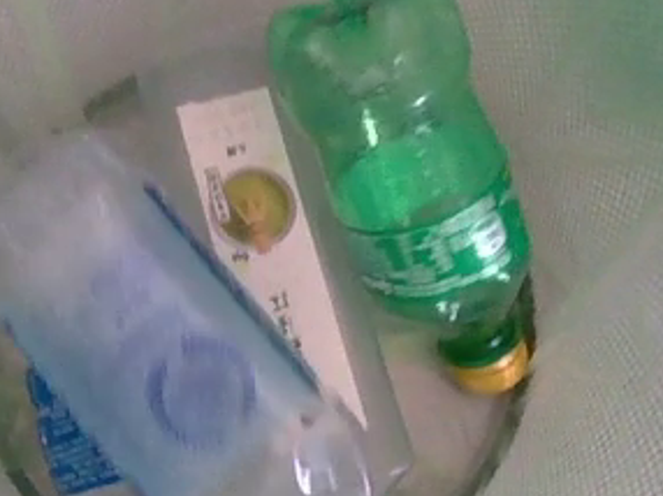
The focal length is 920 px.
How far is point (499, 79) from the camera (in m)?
0.297
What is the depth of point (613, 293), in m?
0.277
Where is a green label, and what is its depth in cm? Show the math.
Pixel: (427, 263)
Opposite edges: (362, 277), (519, 216)
Size in the image = √((519 - 362)² + (277 - 216)²) = 168 px
Real size ≈ 5.5 cm
Distance from the camera = focal length · real size / size in the image = 920 · 5.5 / 168 = 30.1 cm
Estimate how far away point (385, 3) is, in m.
0.271
